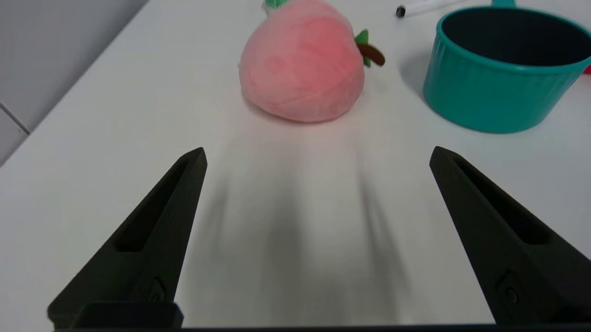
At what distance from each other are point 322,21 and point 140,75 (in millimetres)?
230

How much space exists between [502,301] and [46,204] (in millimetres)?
277

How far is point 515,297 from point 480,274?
15mm

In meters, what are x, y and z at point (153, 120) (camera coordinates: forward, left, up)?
(0.279, 0.138, 0.047)

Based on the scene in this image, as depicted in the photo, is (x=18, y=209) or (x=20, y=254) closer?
(x=20, y=254)

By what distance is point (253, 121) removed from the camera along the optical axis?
0.272 m

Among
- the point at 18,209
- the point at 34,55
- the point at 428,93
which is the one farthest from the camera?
the point at 34,55

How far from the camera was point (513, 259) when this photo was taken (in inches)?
2.93

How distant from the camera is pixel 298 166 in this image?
0.232 meters

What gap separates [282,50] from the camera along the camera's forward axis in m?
0.214

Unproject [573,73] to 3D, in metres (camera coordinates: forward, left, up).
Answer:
(0.203, -0.187, 0.067)

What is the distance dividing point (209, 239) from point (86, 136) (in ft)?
0.565

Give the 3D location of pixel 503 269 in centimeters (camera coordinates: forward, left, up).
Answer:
(7.8, -5.4, -2.7)

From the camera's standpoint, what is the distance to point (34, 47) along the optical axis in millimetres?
293

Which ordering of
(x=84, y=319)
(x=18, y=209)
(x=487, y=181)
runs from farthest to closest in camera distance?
1. (x=18, y=209)
2. (x=487, y=181)
3. (x=84, y=319)

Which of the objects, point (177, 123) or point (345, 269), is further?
point (177, 123)

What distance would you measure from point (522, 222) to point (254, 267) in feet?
0.454

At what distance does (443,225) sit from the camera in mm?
191

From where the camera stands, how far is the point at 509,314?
77 millimetres

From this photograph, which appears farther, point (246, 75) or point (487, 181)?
point (246, 75)

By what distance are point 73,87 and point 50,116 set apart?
53 millimetres

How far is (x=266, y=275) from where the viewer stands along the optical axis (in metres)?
0.175

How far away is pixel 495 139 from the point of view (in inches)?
9.55
